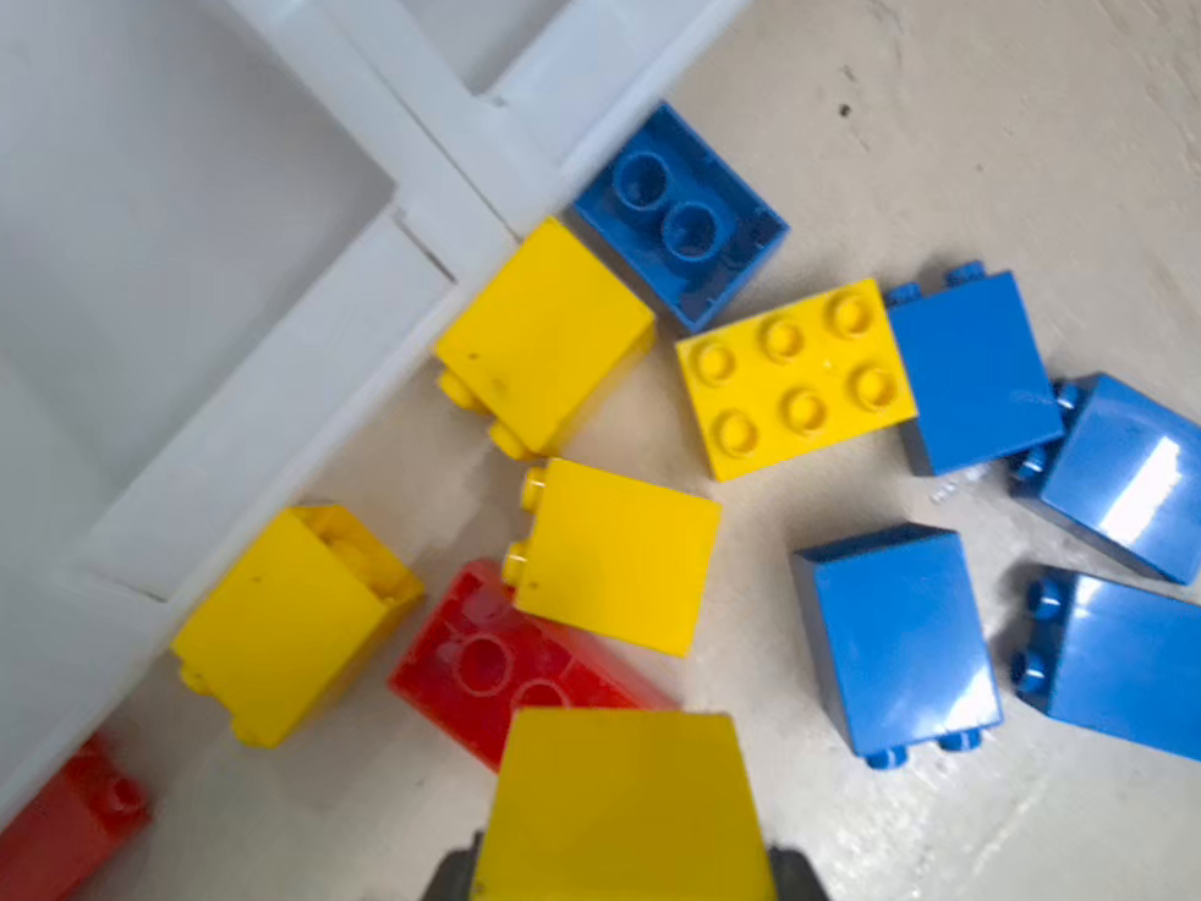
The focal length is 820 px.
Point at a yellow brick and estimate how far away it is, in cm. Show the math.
Location: (313, 595)
Edges: (233, 566), (347, 677)
Span in pixels = √((347 - 233)² + (677 - 566)²) = 159 px
True span ≈ 3.3 cm
Distance = focal length · true span / span in pixels = 820 · 3.3 / 159 = 17.0 cm
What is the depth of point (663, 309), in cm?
20.5
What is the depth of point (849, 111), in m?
0.208
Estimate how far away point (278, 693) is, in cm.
17.6
